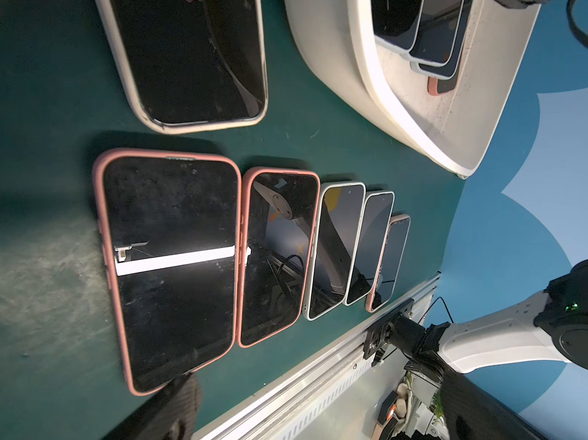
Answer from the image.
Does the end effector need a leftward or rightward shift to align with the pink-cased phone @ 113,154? Going by the photo, left.
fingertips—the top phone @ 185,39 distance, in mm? It's 157 mm.
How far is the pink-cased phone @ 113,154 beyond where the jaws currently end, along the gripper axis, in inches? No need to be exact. 2 in in the pointing direction.
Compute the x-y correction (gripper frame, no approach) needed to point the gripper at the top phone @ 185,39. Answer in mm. You'd move 66 mm left and 112 mm up.
